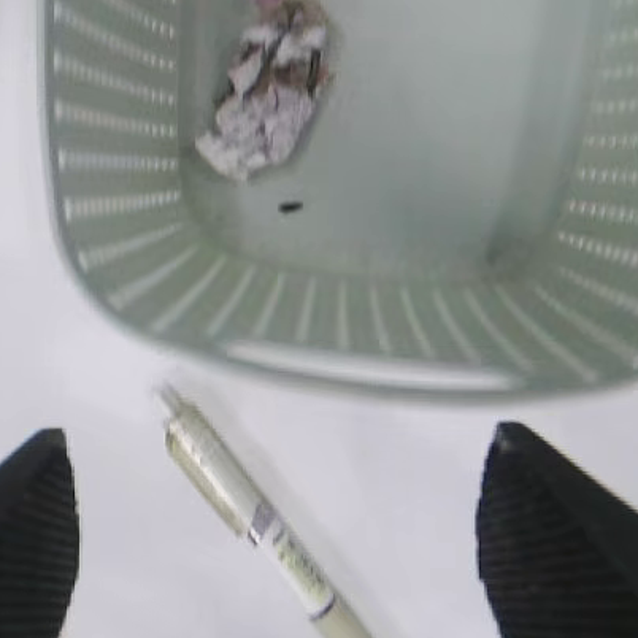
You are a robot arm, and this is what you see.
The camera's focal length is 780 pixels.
Input: Viewed upside down, would the cream-barrelled pen at pixel [199, 449] look higher in the photo than the beige grip at pixel [338, 624]?
Output: no
Input: Seen from the camera, which direction should I sweep my arm to get from the cream-barrelled pen at pixel [199, 449] over to the beige grip at pixel [338, 624]: right or left?
Output: right
Input: Which way should the cream-barrelled pen at pixel [199, 449] slide to reach the farther side edge of the photo, left or right?
Output: right
